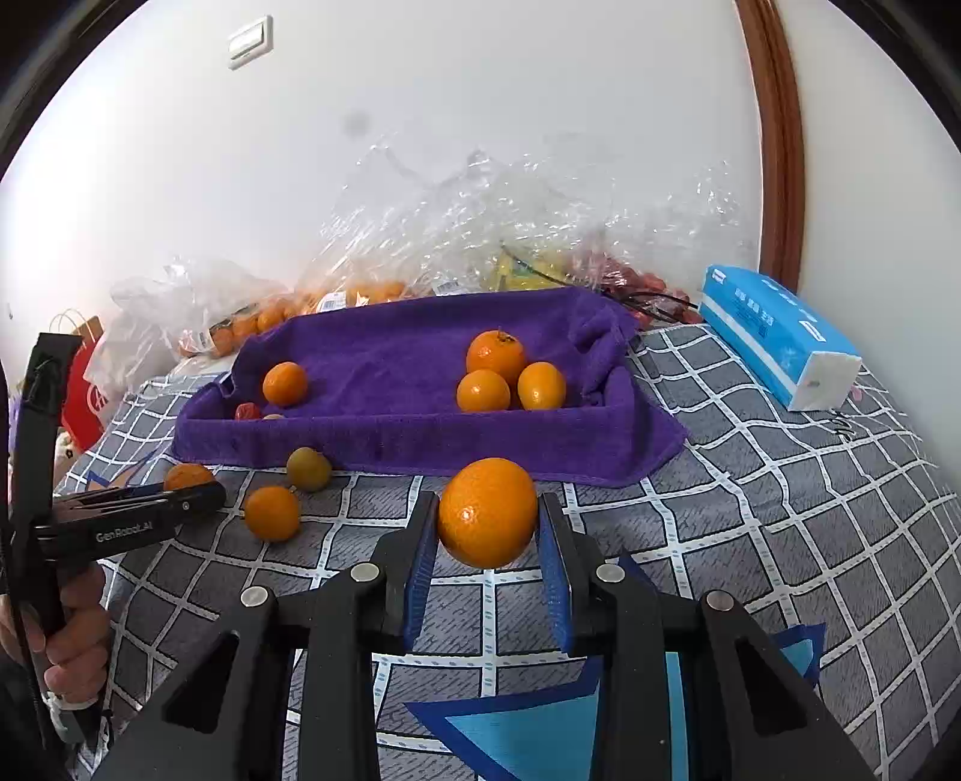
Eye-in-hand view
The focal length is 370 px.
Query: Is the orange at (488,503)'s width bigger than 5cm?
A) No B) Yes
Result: A)
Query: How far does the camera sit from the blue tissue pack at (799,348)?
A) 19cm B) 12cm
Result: A)
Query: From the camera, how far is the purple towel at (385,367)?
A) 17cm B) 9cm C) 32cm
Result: C)
